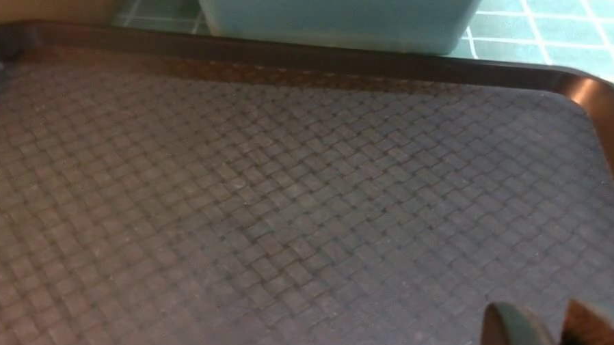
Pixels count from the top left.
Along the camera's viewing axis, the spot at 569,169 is thirty-three centimetres out.
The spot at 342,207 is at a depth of thirty-one centimetres.
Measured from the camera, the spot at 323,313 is twenty-six centimetres away.
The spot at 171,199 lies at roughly thirty-one centimetres from the camera.
